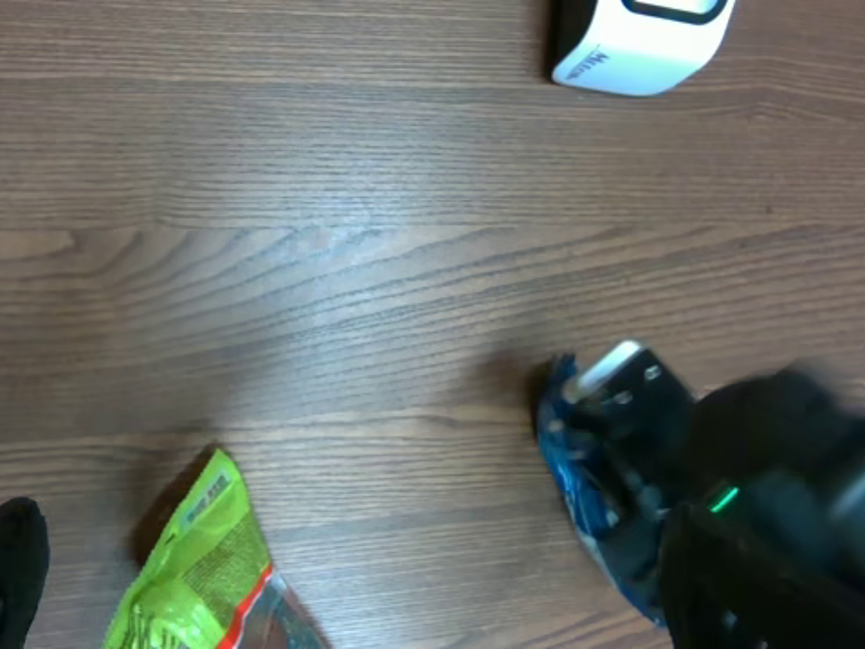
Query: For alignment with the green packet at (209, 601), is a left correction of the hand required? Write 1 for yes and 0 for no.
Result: 1
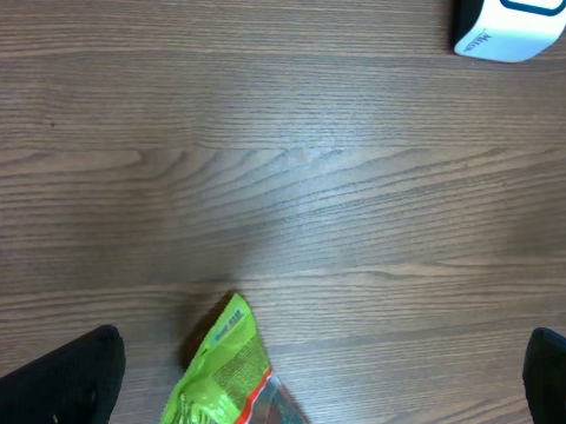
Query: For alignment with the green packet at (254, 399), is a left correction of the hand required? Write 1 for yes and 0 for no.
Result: 1
